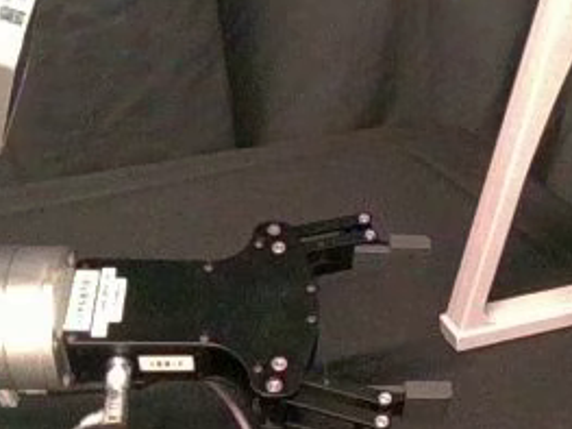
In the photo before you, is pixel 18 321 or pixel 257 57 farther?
pixel 257 57

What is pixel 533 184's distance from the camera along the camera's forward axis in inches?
26.69

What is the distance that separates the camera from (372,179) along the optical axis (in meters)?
0.714

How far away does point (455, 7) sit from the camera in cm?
77.2

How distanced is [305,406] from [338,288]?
0.796 feet

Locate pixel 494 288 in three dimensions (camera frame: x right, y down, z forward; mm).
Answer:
(139, 49, 560)

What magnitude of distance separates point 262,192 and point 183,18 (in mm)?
152

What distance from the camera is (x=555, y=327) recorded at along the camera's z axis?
1.677 feet

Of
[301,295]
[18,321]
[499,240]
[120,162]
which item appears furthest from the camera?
[120,162]

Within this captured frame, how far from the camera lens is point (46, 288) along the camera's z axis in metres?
0.331

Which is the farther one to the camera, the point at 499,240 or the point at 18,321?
the point at 499,240

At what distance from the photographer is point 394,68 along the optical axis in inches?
31.16

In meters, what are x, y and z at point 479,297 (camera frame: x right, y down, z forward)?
(0.114, 0.049, 0.493)

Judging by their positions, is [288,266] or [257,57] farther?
[257,57]

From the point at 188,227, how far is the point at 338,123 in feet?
0.701

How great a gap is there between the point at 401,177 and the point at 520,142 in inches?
10.40

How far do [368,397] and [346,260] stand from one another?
0.077 meters

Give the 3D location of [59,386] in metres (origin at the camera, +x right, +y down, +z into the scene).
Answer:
(-0.087, 0.067, 0.339)

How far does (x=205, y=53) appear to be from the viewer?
735 mm

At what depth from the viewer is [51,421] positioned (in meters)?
0.464

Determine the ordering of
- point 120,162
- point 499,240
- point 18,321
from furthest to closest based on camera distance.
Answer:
point 120,162
point 499,240
point 18,321

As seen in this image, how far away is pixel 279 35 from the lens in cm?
75.9

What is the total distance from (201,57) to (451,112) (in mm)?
243
